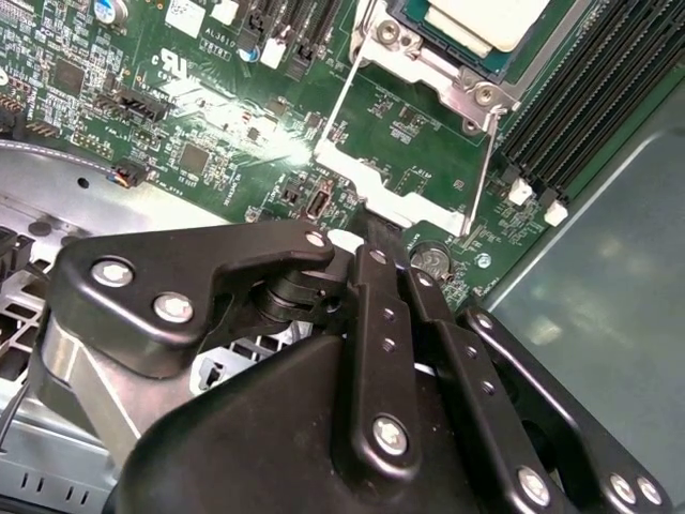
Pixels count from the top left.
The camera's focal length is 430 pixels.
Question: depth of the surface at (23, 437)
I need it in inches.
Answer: 7

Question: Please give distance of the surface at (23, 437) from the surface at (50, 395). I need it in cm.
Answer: 12

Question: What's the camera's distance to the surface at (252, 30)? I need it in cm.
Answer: 15

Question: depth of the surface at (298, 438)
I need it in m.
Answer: 0.06

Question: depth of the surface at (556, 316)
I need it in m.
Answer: 0.18

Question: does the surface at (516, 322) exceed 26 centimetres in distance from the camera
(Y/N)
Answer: N

